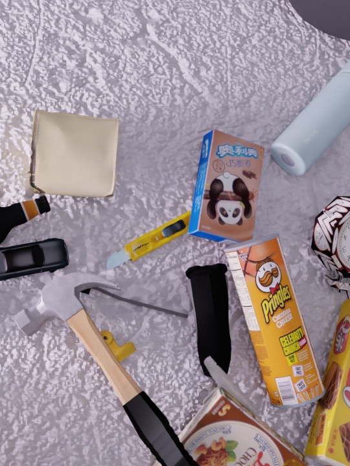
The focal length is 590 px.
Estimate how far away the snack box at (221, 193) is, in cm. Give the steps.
Edge pixels: (235, 136), (218, 242)
Actual size across the line of sight ≈ 15.1 cm
Size in pixels = √((235 − 218)² + (242 − 136)²) = 107 px
Distance from the camera = focal length × actual size / size in pixels = 590 × 15.1 / 107 = 83.3 cm
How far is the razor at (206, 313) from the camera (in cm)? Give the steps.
Edge pixels: (198, 265), (209, 375)
Actual size across the line of sight ≈ 14.9 cm
Size in pixels = √((209 − 198)² + (375 − 265)²) = 111 px
Distance from the camera = focal length × actual size / size in pixels = 590 × 14.9 / 111 = 79.2 cm
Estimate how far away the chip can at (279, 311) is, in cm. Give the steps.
Edge pixels: (250, 240), (300, 405)
Actual size across the line of sight ≈ 22.8 cm
Size in pixels = √((300 − 250)² + (405 − 240)²) = 172 px
Distance from the camera = focal length × actual size / size in pixels = 590 × 22.8 / 172 = 78.2 cm
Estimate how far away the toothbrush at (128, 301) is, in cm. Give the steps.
Edge pixels: (83, 289), (187, 314)
Actual size across the line of sight ≈ 14.5 cm
Size in pixels = √((187 − 83)² + (314 − 289)²) = 107 px
Distance from the camera = focal length × actual size / size in pixels = 590 × 14.5 / 107 = 80.0 cm
